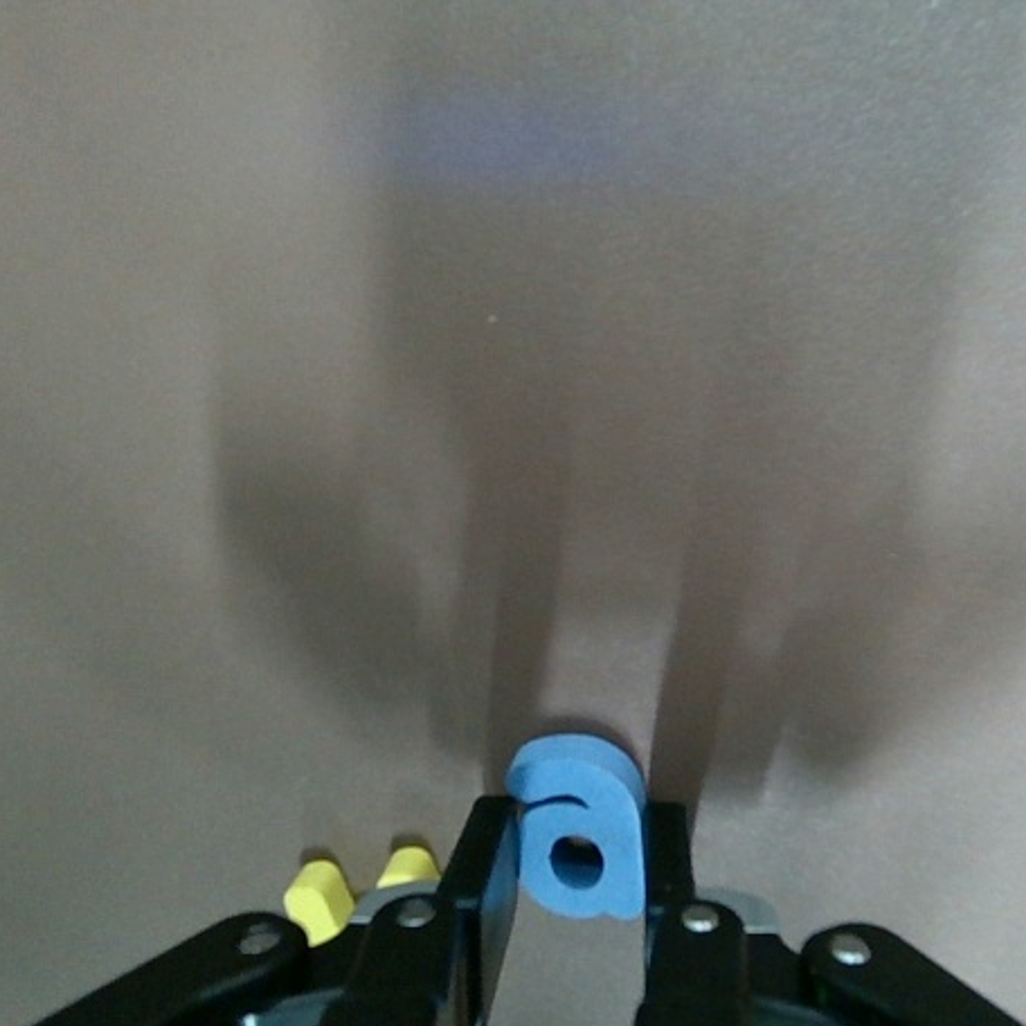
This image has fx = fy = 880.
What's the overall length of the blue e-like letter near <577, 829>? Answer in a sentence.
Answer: The true length of the blue e-like letter near <577, 829>, not its pixel size, is 3.2 cm.
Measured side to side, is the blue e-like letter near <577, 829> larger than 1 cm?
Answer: yes
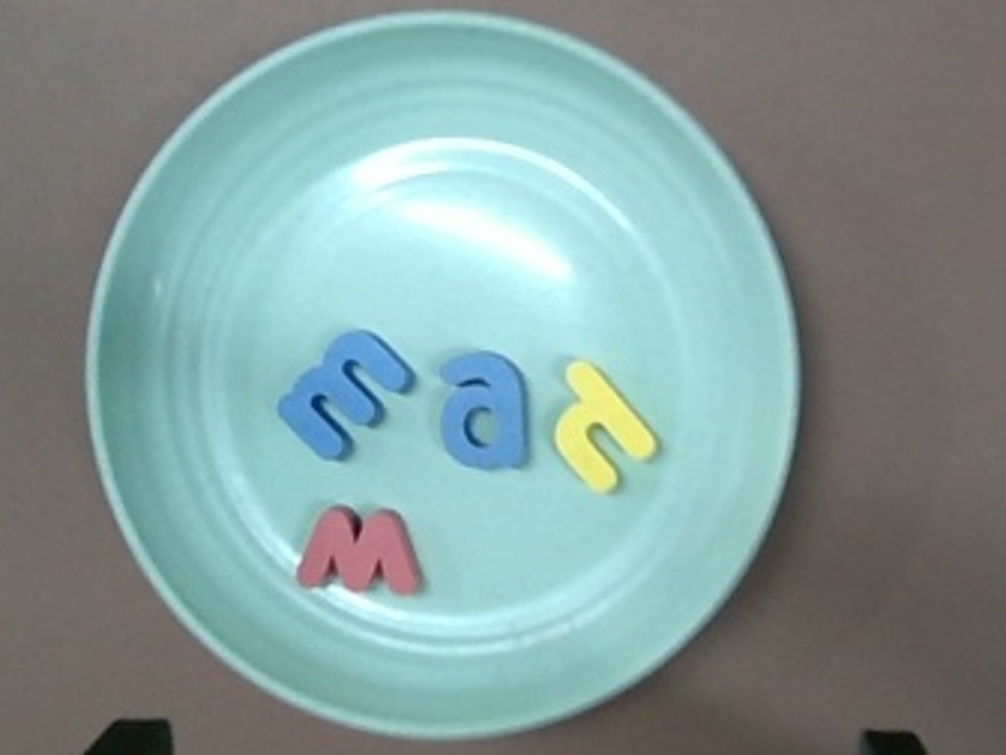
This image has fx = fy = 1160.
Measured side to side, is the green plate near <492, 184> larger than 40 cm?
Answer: no
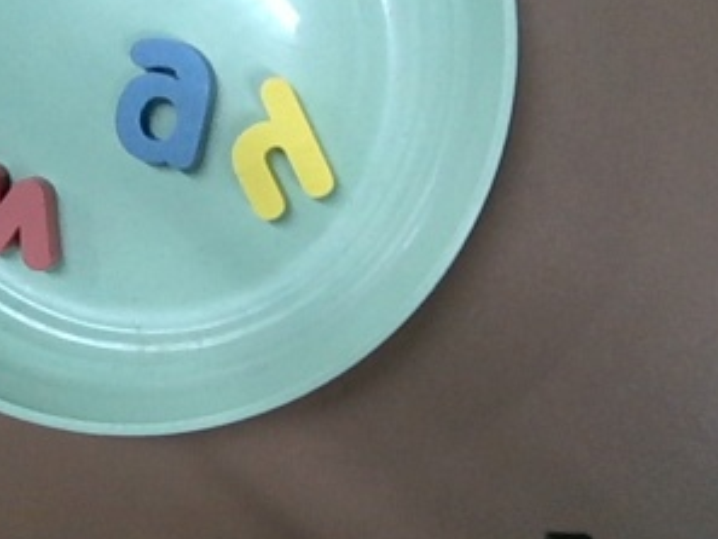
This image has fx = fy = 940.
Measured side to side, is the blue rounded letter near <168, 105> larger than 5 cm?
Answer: no
